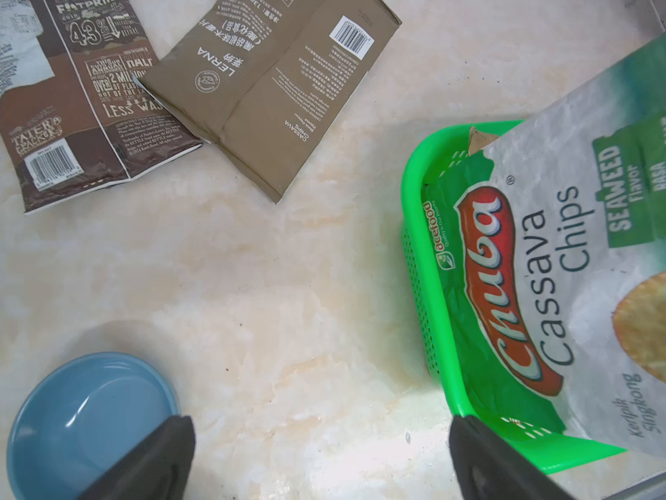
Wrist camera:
Relative to where the gripper currently aims, the green basket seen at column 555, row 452 lies 17.9 cm to the right and 12.2 cm down.
In the gripper's forward direction, the gap from the tips to the green basket measures 6.2 cm.
